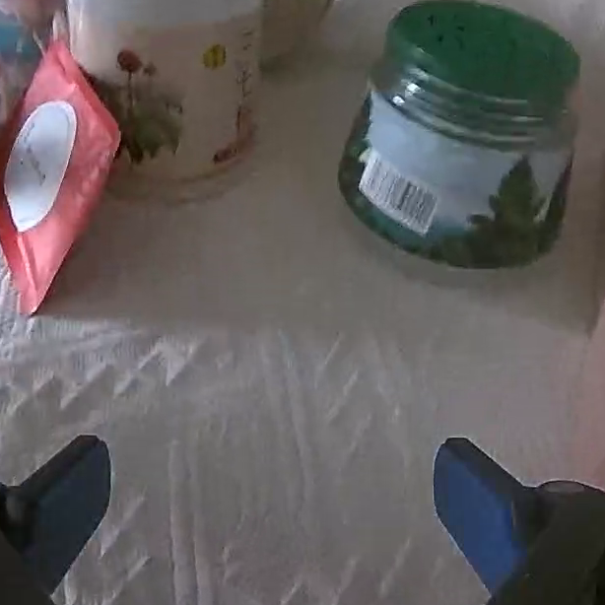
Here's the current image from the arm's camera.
If the red sachet at pixel (52, 163) drifted to the left in the image and the green-lidded jar didn't move, would the two get closer horizontally? no
Would the test x > width / 2 evaluate to true for the red sachet at pixel (52, 163)? no
Is it true that the green-lidded jar is anywhere but the left half of the image? yes
